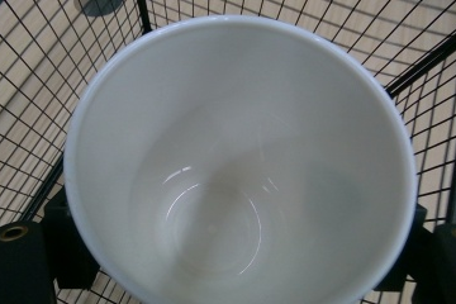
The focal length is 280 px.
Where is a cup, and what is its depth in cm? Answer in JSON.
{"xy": [240, 157], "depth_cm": 11.3}
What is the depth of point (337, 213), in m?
0.081
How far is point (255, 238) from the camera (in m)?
0.111
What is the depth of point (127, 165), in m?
0.089
